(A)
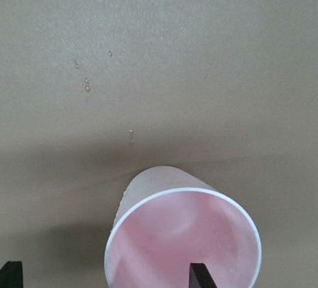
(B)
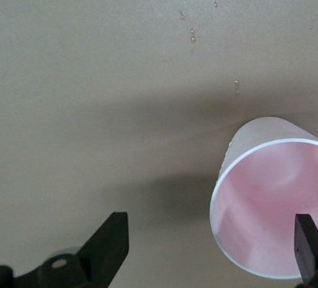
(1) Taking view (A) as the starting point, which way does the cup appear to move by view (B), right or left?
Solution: Right
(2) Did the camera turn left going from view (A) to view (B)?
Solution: Yes
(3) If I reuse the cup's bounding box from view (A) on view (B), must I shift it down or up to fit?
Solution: Up
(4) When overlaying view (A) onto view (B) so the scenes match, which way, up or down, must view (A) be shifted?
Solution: Up
